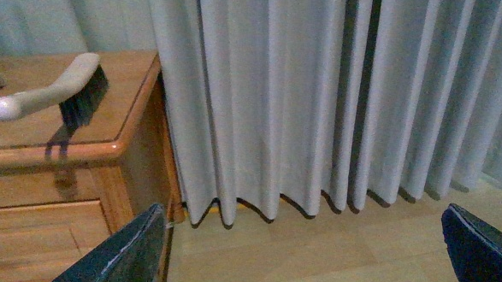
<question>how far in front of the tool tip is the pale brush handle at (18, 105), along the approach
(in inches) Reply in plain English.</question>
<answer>Looking down the gripper's axis, the fingertips are behind the pale brush handle at (18, 105) by 8.3 in.</answer>
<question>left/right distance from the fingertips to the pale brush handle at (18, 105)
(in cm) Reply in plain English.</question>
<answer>The side offset from the fingertips to the pale brush handle at (18, 105) works out to 24.7 cm left.</answer>
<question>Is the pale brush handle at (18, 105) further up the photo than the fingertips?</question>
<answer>Yes.</answer>
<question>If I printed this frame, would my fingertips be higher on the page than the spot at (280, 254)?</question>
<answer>Yes.</answer>
